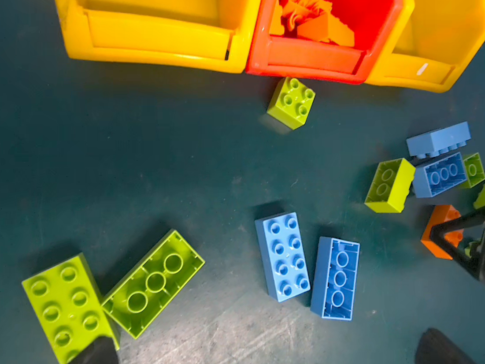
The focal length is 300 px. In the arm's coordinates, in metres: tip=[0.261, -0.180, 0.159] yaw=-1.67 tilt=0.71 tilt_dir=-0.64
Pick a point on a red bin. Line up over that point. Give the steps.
Red bin: at (307, 58)
Spot straight below the gripper: (187, 269)
Offset right in the picture ≈ 0.086 m
Offset up in the picture ≈ 0.153 m
Picture right, in the arm's axes = (cos(yaw), sin(yaw)) = (cos(-1.67), sin(-1.67)) = (-0.099, -0.995)
Picture up, in the arm's axes = (-sin(yaw), cos(yaw)) = (0.995, -0.099)
Move = offset right × picture right + offset up × picture up = 0.086 × (-0.099, -0.995) + 0.153 × (0.995, -0.099) = (0.144, -0.101) m
New position = tip + move = (0.261, -0.180) + (0.144, -0.101) = (0.405, -0.281) m
Length of the move = √(0.144² + (-0.101)²) = 0.176 m
Already lined up (within 0.02 m)? 0.176 ≥ 0.02, so no
